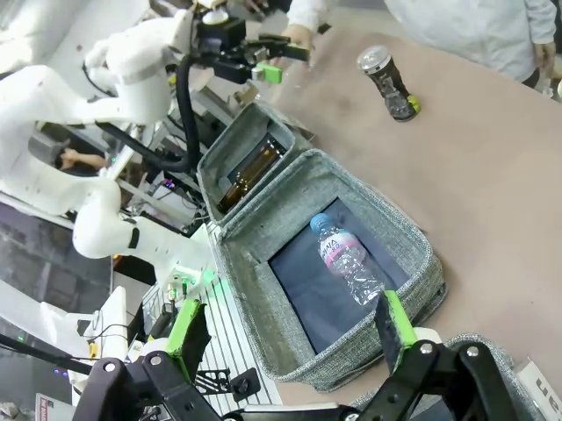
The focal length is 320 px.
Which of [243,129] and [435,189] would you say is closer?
[435,189]

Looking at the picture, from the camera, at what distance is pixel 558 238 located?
0.871 ft

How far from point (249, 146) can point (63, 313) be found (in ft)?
3.021

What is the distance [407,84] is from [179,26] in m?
0.413

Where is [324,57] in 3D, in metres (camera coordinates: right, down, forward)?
(0.111, -0.423, 0.767)

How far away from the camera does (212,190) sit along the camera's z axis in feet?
2.362

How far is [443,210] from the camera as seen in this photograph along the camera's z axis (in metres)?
0.388

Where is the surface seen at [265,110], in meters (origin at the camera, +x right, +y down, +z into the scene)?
(-0.036, -0.229, 0.659)

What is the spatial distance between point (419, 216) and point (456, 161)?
98mm

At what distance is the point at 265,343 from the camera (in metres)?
0.370

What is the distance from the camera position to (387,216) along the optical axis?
14.02 inches

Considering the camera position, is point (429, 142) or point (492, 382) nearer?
point (492, 382)

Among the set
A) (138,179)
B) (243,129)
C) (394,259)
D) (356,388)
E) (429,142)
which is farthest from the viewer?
(138,179)

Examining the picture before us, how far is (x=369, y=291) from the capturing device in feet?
1.299

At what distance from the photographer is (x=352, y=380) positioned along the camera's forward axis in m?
0.365

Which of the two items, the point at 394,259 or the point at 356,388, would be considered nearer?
the point at 356,388

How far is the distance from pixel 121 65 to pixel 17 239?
3.372m

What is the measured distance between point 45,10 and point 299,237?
4.133m

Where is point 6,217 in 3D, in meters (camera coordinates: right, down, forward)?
(-2.975, 0.005, 2.521)

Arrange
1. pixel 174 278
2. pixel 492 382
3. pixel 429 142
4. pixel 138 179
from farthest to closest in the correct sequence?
pixel 138 179
pixel 174 278
pixel 429 142
pixel 492 382

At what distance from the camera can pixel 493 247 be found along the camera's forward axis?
322mm

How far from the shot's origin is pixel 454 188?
1.284 feet

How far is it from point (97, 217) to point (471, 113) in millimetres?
787
